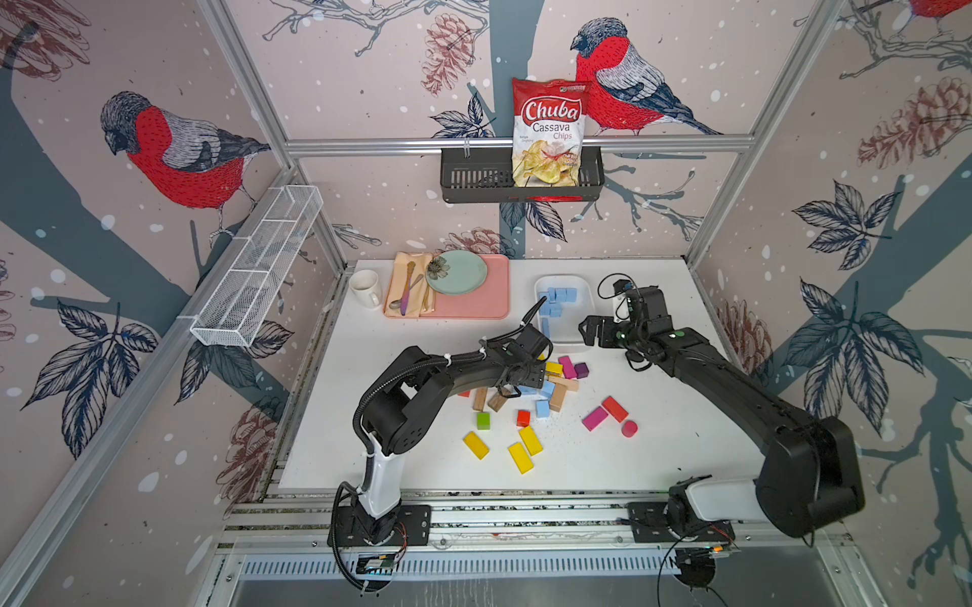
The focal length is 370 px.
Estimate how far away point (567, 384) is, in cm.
93.4
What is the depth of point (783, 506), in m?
0.434
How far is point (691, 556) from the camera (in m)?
0.711
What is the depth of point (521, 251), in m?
1.239
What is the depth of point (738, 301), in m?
1.044
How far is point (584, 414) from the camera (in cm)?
89.4
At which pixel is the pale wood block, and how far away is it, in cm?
(570, 384), 93.6 cm
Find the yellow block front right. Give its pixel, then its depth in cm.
(534, 446), 84.3 cm
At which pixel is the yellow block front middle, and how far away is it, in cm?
(523, 461), 82.6 cm
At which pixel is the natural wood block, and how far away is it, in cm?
(559, 395), 91.1 cm
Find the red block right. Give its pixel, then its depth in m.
(620, 415), 0.888 m
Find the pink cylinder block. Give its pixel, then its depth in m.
(629, 428), 0.859 m
